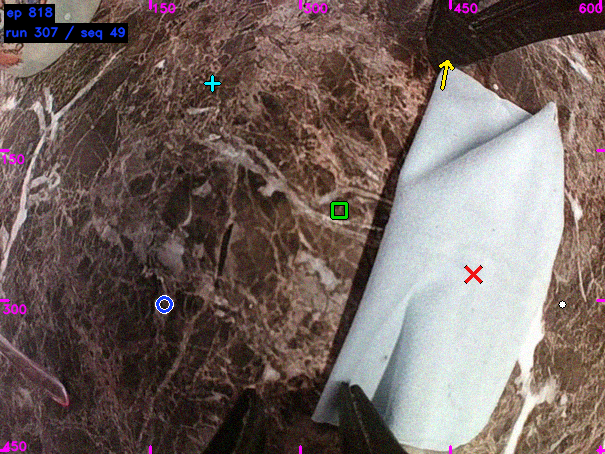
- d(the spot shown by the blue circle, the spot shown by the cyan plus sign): 0.082 m
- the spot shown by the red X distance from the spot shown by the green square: 0.050 m
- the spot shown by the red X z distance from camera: 0.096 m
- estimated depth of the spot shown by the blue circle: 0.103 m
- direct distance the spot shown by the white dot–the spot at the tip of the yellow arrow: 0.101 m
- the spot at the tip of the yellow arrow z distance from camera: 0.094 m
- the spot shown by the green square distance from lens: 0.103 m
